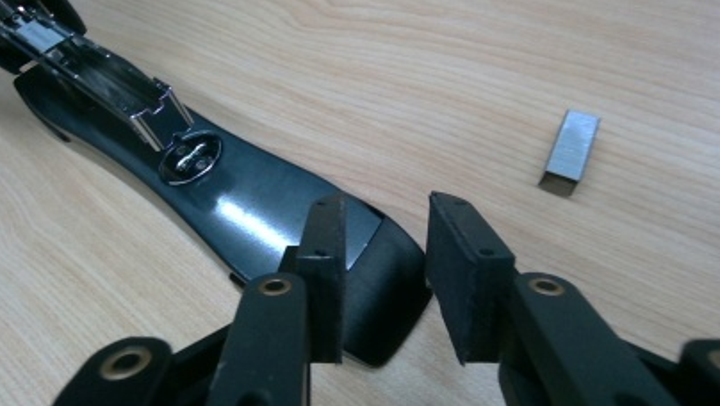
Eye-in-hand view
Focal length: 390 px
### What depth does the camera see point (189,298) at?
A) 1.8 cm
B) 3.6 cm
C) 14.3 cm
D) 7.2 cm
C

### Distance of point (651,257) from the lens?
A) 23.2 cm
B) 13.2 cm
B

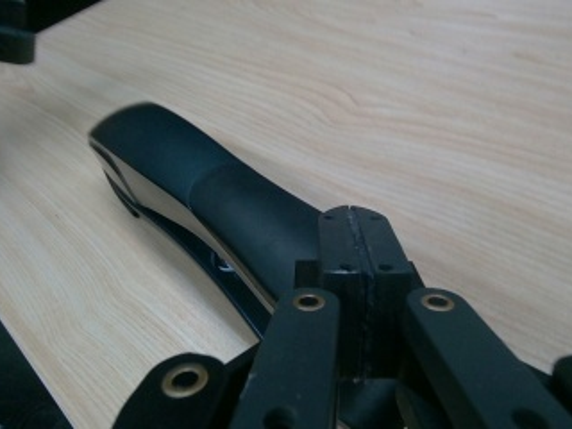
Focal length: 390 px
### What depth does the camera see point (111,277) at?
A) 42.4 cm
B) 12.4 cm
C) 78.4 cm
D) 22.9 cm
D

### Distance of point (506,226) from the lens?
A) 19.2 cm
B) 41.0 cm
A

